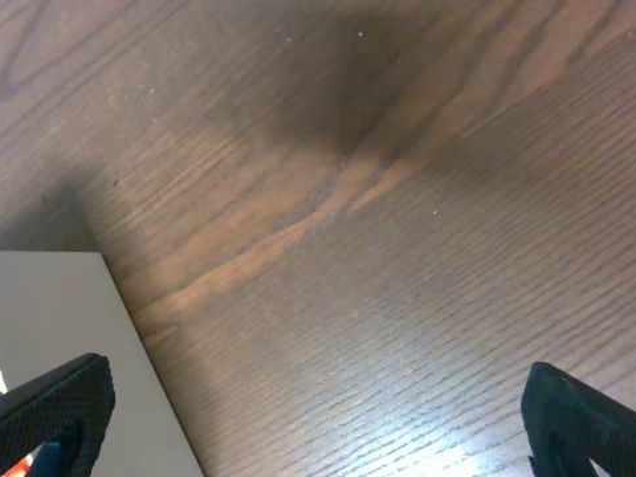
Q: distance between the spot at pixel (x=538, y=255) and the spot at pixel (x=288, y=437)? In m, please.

0.179

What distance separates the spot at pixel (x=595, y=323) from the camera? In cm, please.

22.2

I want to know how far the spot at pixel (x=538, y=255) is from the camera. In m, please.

0.231

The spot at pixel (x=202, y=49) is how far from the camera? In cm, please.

29.1

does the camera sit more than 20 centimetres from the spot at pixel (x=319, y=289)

Yes.

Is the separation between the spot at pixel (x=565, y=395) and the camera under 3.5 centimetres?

No.

